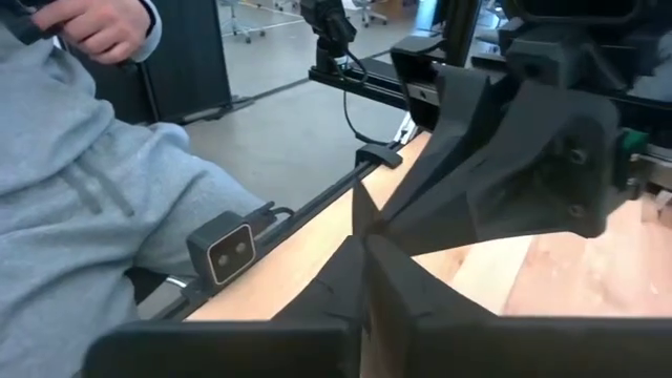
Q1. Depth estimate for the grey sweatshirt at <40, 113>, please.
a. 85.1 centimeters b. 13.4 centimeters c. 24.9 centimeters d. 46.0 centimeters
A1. d

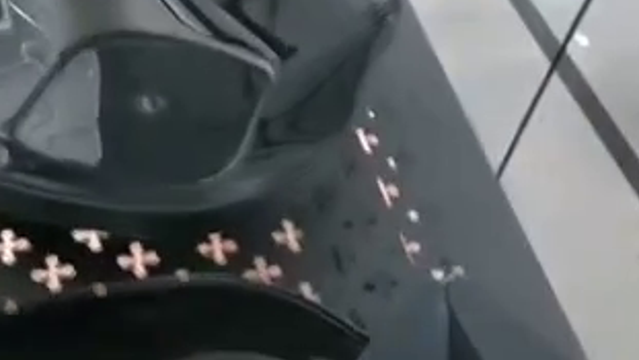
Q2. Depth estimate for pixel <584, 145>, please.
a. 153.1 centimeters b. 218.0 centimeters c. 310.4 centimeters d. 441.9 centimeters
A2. a

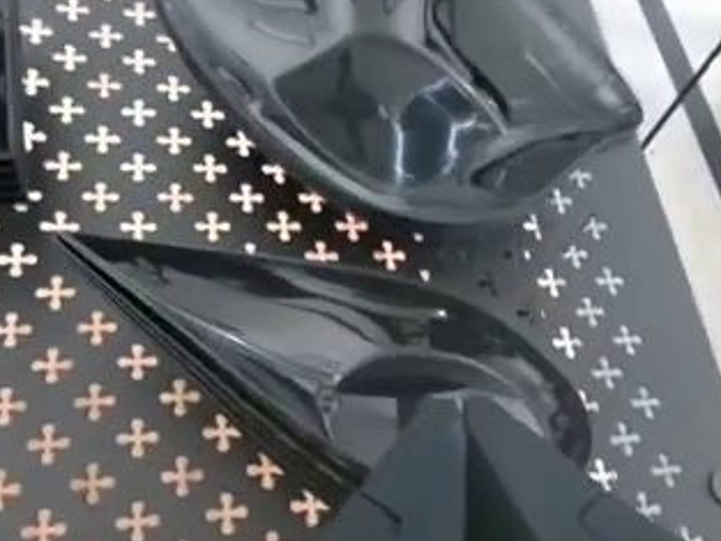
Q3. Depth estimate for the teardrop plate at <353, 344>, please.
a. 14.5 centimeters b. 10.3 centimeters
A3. a

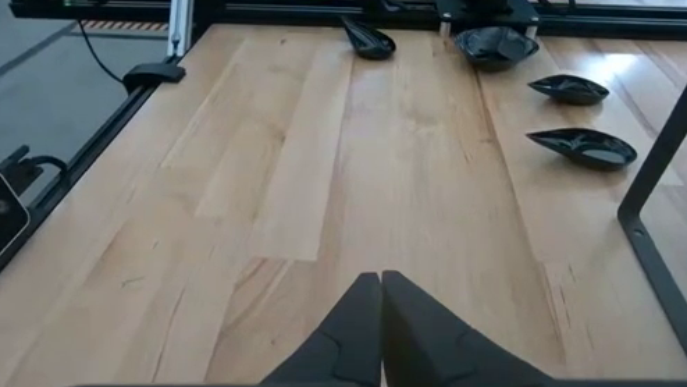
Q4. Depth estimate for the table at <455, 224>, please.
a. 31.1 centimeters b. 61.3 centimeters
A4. a

